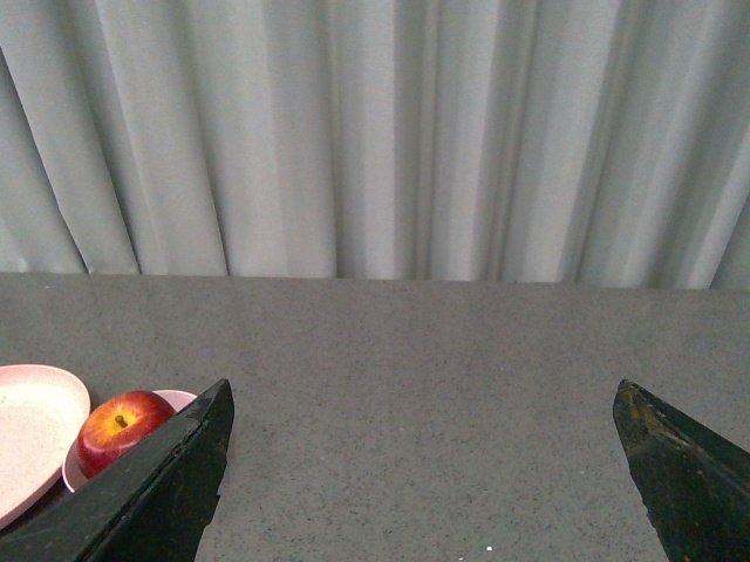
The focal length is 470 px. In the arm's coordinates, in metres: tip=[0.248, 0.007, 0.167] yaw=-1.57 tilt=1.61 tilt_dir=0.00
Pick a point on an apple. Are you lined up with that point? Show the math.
Apple: at (121, 426)
Where the gripper would land, going straight down: below the image
Offset right in the image ≈ -0.208 m
Offset up in the image ≈ 0.186 m
Image right, in the arm's axes = (cos(yaw), sin(yaw)) = (cos(-1.57), sin(-1.57)) = (0.001, -1.000)
Image up, in the arm's axes = (-sin(yaw), cos(yaw)) = (1.000, 0.001)
Move = offset right × image right + offset up × image up = -0.208 × (0.001, -1.000) + 0.186 × (1.000, 0.001) = (0.186, 0.208) m
New position = tip + move = (0.248, 0.007) + (0.186, 0.208) = (0.434, 0.215) m
Length of the move = √(0.186² + 0.208²) = 0.279 m
Lined up (within 0.02 m)? 0.279 ≥ 0.02, so no
